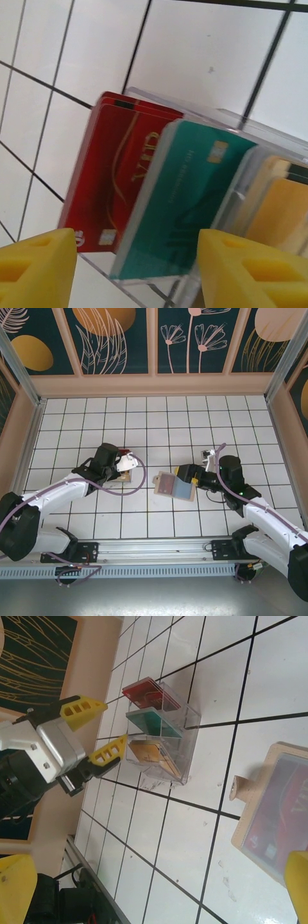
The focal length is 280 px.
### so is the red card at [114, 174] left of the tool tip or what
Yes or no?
Yes.

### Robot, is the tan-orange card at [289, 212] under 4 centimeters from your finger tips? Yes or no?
No.

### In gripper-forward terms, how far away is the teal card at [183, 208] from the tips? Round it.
Approx. 3 centimeters.

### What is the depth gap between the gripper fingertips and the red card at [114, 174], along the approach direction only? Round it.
Approx. 5 centimeters.

